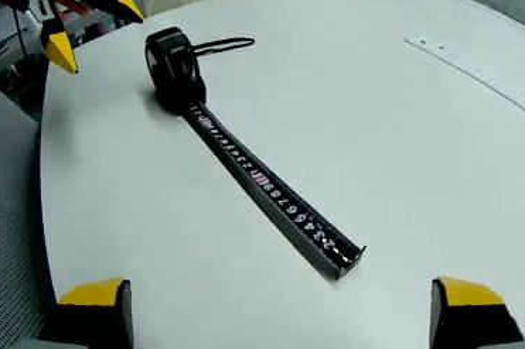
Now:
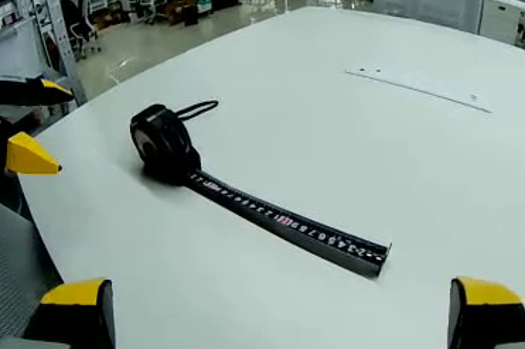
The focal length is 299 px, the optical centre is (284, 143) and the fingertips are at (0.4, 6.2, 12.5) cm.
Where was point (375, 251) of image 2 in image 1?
[345, 249]
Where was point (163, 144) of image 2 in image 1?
[166, 68]
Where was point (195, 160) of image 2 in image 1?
[201, 92]
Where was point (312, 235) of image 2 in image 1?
[281, 204]
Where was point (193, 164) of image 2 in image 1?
[197, 96]
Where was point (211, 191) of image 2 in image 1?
[202, 127]
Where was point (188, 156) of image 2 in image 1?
[193, 86]
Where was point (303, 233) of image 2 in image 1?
[272, 200]
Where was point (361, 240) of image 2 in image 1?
[333, 229]
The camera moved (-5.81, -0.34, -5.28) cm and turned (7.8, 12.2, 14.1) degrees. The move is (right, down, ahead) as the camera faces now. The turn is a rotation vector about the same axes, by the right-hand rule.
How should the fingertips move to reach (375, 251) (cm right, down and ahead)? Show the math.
In image 1: (345, 249)
Lens distortion: large, but it mostly cancels out here
Corrected for the turn = (345, 249) rotated by (-7.8, -12.2, -14.1) degrees = (312, 282)
Disparity in x = 312 - 375 = -63 px
Pixels from centre = 312 - 284 = 28 px
Depth = (focal length * move right - pixels from centre * move ahead) / disparity = (299 * (-5.81) - 28 * (-5.28)) / (-63) = (-1737.19 - (-147.84)) / (-63) = -1589.35 / (-63) = 25.2 cm
Right of the camera ~ 8.3 cm
Down from the camera ~ 9.9 cm
From the fingertips = (right, down, depth) - fingertips = (8.3, 9.9, 25.2) - (0.4, 6.2, 12.5) = (7.9, 3.7, 12.7) cm
Between the fingers? no
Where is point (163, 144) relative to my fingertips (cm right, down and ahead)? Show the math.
In image 1: (166, 68)
Lens distortion: large, but it mostly cancels out here
Corrected for the turn = (166, 68) rotated by (-7.8, -12.2, -14.1) degrees = (76, 146)
Disparity in x = 76 - 163 = -87 px
Pixels from centre = 76 - 284 = -208 px
Depth = (focal length * move right - pixels from centre * move ahead) / disparity = (299 * (-5.81) - (-208) * (-5.28)) / (-87) = (-1737.19 - 1098.24) / (-87) = -2835.43 / (-87) = 32.6 cm
Right of the camera ~ -14.0 cm
Down from the camera ~ 0.2 cm
From the fingertips = (right, down, depth) - fingertips = (-14.0, 0.2, 32.6) - (0.4, 6.2, 12.5) = (-14.4, -6.0, 20.1) cm
Between the fingers? no
